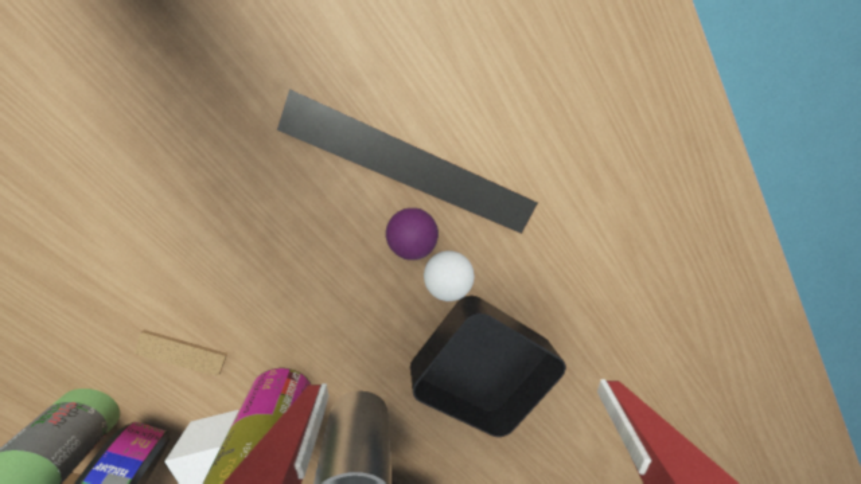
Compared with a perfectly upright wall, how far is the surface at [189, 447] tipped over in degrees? 0
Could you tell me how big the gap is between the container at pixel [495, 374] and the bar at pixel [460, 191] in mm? 67
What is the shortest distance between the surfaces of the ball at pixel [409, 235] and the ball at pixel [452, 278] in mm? 7
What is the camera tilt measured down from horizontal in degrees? 70
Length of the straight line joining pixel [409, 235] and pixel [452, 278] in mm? 47
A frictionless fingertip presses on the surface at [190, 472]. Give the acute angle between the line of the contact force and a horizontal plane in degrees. 90
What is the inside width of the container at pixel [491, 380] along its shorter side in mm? 96
